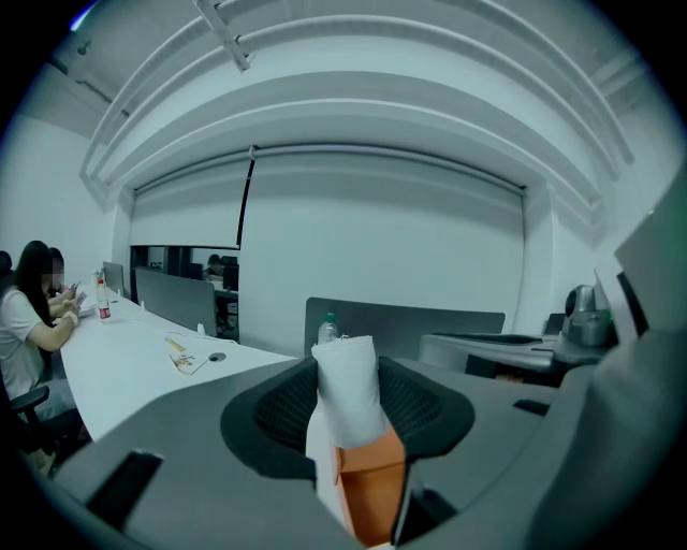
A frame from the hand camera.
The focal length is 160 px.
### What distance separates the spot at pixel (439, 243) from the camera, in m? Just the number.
0.793

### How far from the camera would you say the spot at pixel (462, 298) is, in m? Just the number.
0.803

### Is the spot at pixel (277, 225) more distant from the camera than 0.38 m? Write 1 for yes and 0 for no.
1

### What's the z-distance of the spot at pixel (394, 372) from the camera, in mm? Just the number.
78

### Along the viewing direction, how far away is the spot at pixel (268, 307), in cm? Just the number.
87.2

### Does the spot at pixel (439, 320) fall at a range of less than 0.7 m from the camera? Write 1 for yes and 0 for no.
1

